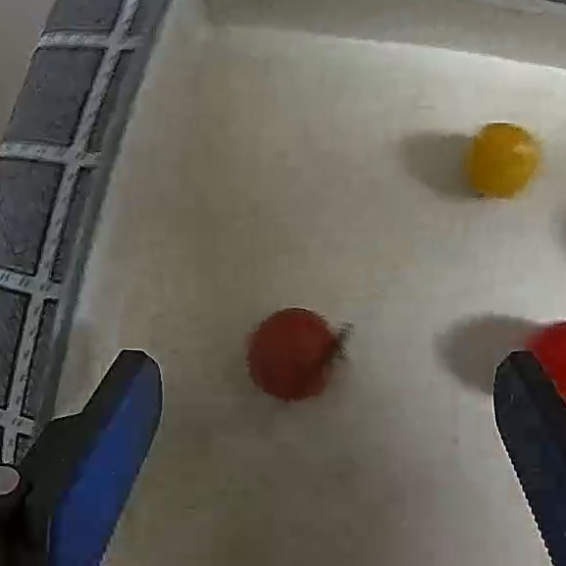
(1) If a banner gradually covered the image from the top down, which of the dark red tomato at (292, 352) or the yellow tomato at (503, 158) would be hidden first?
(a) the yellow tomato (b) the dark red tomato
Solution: a
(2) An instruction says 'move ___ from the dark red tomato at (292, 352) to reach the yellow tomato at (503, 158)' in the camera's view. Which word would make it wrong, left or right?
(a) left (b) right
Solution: a
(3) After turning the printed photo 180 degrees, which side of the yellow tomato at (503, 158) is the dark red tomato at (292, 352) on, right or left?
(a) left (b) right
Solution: b
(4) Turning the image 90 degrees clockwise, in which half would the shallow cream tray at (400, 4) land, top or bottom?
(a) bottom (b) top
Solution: a
